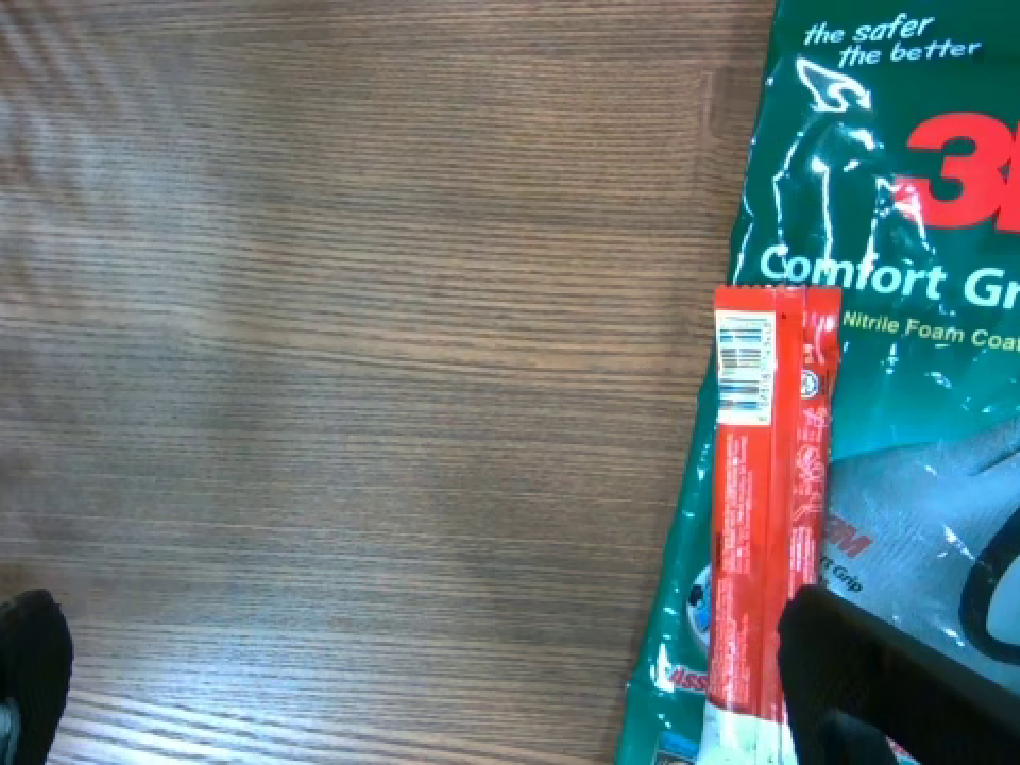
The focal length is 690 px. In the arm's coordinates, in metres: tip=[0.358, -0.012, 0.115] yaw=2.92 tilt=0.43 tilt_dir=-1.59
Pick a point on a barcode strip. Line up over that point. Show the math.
Barcode strip: pixel (746, 328)
Spot straight below the gripper: (461, 477)
Offset right in the image: about 0.081 m
Offset up in the image: about 0.047 m
Image right, in the arm's axes = (cos(yaw), sin(yaw)) = (cos(2.92), sin(2.92)) = (-0.976, 0.220)
Image up, in the arm's axes = (-sin(yaw), cos(yaw)) = (-0.220, -0.976)
Move = offset right * image right + offset up * image up = 0.081 * (-0.976, 0.220) + 0.047 * (-0.220, -0.976) = (-0.089, -0.028) m
Goal = tip + move = (0.358, -0.012) + (-0.089, -0.028) = (0.269, -0.040) m
Distance to move = sqrt((-0.089)^2 + (-0.028)^2) = 0.093 m
Lined up before moving (within 0.02 m)? 0.093 >= 0.02, so no
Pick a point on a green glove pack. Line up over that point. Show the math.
Green glove pack: pixel (925, 188)
Spot straight below the gripper: (461, 477)
Offset right in the image: about 0.124 m
Offset up in the image: about 0.084 m
Image right, in the arm's axes = (cos(yaw), sin(yaw)) = (cos(2.92), sin(2.92)) = (-0.976, 0.220)
Image up, in the arm's axes = (-sin(yaw), cos(yaw)) = (-0.220, -0.976)
Move = offset right * image right + offset up * image up = 0.124 * (-0.976, 0.220) + 0.084 * (-0.220, -0.976) = (-0.140, -0.055) m
Goal = tip + move = (0.358, -0.012) + (-0.140, -0.055) = (0.218, -0.067) m
Distance to move = sqrt((-0.140)^2 + (-0.055)^2) = 0.150 m
Lined up before moving (within 0.02 m)? 0.150 >= 0.02, so no
